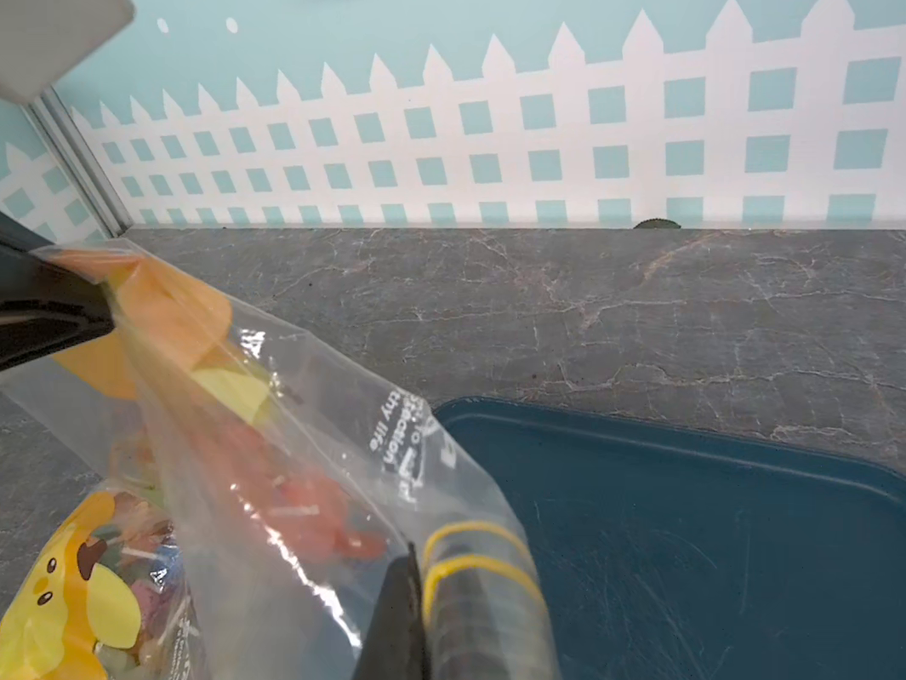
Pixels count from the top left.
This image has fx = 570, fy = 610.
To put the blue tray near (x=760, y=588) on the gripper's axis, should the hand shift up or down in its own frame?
down

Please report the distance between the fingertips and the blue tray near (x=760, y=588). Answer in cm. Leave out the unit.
24.5

